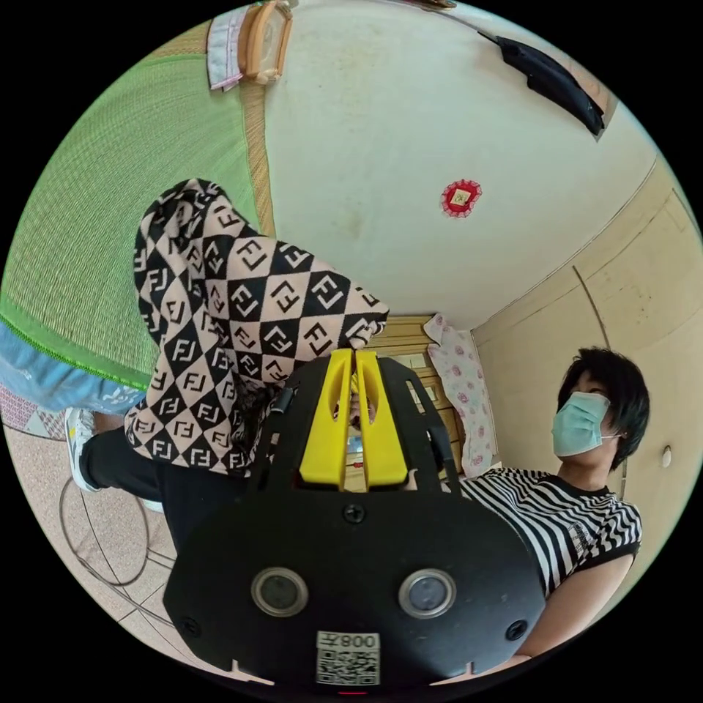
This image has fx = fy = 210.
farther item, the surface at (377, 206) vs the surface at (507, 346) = The surface at (507, 346)
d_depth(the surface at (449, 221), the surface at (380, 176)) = 12 inches
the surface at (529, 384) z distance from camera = 82 inches
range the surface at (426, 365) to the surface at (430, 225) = 55 inches
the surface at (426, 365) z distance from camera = 84 inches
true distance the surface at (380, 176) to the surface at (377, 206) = 8 inches
